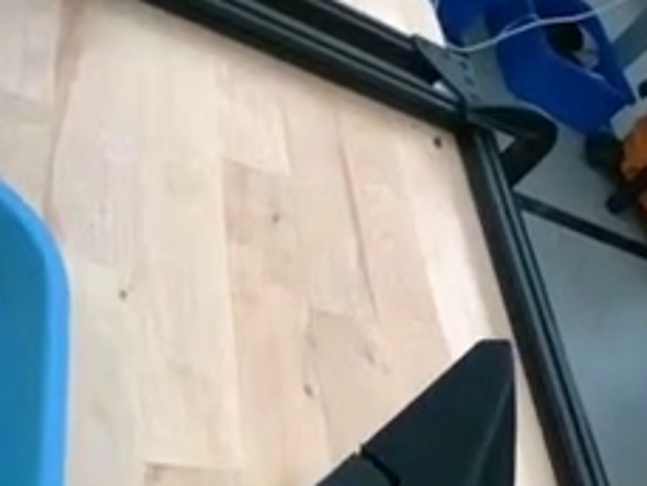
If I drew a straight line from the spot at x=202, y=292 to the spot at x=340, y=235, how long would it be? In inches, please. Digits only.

4.5

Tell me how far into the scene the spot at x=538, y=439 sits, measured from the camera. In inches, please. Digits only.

21.5

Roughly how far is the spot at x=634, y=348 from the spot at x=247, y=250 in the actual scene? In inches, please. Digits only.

79.6

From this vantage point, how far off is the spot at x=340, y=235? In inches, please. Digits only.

21.9

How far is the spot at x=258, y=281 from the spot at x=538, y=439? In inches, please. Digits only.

7.8

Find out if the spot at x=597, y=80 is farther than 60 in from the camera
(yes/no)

Yes.

